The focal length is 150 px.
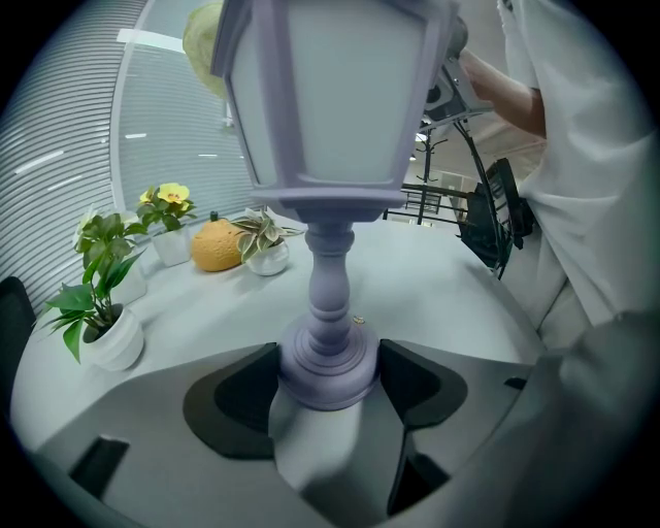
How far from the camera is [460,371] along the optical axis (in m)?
0.053

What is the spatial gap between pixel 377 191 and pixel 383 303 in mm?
137

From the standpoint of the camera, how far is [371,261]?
254mm

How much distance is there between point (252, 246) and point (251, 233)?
0.021 metres

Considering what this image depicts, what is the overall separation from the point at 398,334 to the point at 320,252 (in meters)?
0.107

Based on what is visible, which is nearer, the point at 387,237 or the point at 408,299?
the point at 408,299

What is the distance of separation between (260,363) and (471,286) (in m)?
0.275

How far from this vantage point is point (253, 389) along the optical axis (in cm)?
7.0

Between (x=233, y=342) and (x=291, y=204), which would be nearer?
(x=291, y=204)

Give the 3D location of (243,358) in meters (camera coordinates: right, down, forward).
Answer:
(-0.050, 0.055, 0.076)

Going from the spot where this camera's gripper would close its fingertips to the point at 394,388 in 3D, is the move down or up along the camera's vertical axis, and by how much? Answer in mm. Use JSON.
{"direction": "down", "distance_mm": 29}

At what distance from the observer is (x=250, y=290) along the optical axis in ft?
0.590

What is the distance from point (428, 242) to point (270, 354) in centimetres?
39.4

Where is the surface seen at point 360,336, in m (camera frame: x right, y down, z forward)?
(0.021, 0.052, 0.105)

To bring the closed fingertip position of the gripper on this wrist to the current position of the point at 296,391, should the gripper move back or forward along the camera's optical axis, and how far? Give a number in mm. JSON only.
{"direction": "back", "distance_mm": 22}

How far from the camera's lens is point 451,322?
0.429 ft

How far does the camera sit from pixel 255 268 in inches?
7.64

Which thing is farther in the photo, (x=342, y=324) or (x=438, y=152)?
(x=438, y=152)

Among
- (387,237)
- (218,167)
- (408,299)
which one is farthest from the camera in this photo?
(218,167)

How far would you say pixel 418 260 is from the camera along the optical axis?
0.259 metres

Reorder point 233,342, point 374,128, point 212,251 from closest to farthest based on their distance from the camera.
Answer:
point 374,128
point 233,342
point 212,251

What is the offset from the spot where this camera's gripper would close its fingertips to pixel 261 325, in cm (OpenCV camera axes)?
(-7.2, 0.3, 2.3)

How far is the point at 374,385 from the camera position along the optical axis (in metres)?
0.095

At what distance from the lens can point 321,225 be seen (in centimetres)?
6.5

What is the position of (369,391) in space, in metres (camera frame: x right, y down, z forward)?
(0.025, 0.081, 0.082)

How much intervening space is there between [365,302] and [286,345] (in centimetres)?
9.4

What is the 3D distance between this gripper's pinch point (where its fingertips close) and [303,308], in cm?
5.8
